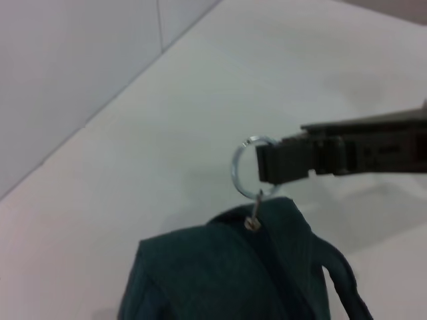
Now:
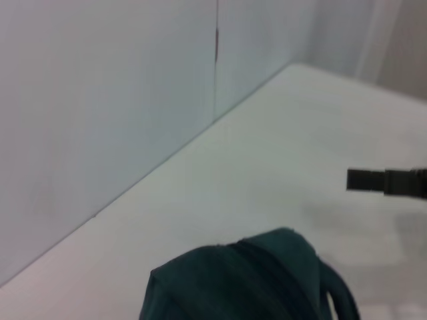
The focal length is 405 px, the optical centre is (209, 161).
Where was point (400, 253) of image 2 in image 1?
[340, 178]
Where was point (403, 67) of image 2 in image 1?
out of view
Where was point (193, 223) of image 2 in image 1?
[139, 166]
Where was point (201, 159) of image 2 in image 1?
[146, 97]
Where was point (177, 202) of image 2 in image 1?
[122, 145]
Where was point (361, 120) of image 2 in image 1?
[313, 40]
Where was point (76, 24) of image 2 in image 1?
out of view
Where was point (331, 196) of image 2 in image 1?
[278, 126]
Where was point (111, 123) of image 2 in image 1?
[35, 71]
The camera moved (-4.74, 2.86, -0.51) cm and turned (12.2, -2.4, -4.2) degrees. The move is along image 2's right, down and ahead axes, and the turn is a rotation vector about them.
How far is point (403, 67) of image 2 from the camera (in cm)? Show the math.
In image 1: out of view, so can't triangulate
Estimated depth ≈ 119.2 cm
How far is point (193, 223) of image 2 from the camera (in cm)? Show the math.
In image 1: (139, 166)
Lens distortion: small
With the camera's turn undone = (139, 166) rotated by (-12.2, 2.4, 4.2) degrees = (152, 249)
Disparity in x = 152 - 193 = -41 px
Pixels from centre = 152 - 209 = -57 px
Depth = (focal length × move right - pixels from centre × move ahead) / disparity = (405 × (-4.74) - (-57) × (-0.51)) / (-41) = (-1919.7 - 29.07) / (-41) = -1948.77 / (-41) = 47.5 cm
